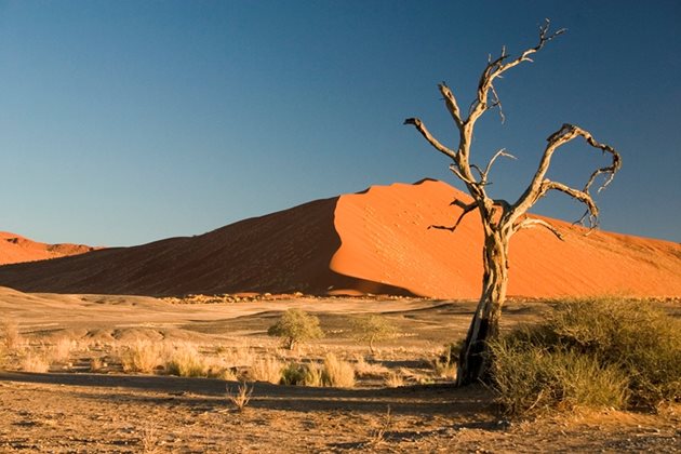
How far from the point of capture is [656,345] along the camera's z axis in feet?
36.9

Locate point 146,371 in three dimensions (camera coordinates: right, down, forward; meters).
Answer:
(-4.51, 3.35, 18.70)

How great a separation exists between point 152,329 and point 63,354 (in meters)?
9.05

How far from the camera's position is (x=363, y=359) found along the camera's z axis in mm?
23938

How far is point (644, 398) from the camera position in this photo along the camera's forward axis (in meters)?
10.9

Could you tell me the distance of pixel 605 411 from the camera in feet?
33.7

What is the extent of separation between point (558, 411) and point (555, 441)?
1290 mm

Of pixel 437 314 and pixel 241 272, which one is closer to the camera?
pixel 437 314

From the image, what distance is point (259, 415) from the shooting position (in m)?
11.1

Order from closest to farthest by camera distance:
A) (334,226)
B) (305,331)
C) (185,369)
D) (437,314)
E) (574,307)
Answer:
(574,307), (185,369), (305,331), (437,314), (334,226)

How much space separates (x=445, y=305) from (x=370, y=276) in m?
15.7

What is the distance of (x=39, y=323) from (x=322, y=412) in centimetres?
3012

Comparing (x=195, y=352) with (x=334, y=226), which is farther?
(x=334, y=226)

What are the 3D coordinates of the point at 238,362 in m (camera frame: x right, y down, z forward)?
(-2.73, 3.62, 21.50)

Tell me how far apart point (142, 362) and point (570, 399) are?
11460 millimetres

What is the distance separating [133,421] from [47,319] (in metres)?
33.1

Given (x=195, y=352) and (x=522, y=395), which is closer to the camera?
(x=522, y=395)

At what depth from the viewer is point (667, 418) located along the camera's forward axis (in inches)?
404

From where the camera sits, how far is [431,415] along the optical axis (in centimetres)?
1102

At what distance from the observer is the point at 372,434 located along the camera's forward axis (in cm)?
970

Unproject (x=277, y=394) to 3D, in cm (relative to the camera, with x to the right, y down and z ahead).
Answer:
(-108, 285, 1377)

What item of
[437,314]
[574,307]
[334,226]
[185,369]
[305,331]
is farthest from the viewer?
[334,226]

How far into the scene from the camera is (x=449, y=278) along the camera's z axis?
77562 mm
